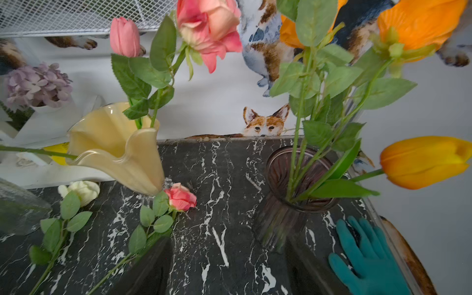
Input: Scanning the image from right to left, is the pink rose seen at (207,19) passed before the cream vase?
Output: Yes
Input: If the cream vase were pushed a little toward the left edge of the frame, would it get farther from the centre?
Output: Yes
Input: Adding atmospheric haze in post, where far objects fade toward gray, which of the cream vase or the pink rose seen at (207,19) would keep more of its original color?
Output: The pink rose
Input: If you slide a card upward over the picture from the bottom, which of the leaf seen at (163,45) or the cream vase disappears sooner?
Output: The cream vase
Input: In pixel coordinates where y counts downward from the top row, which of the cream vase or the pink rose seen at (207,19) has the larger y value?
Output: The cream vase
Input: Suppose both were swapped for identical balls at the same spots. Which ball would appear larger, the leaf or the cream vase?
Output: The leaf
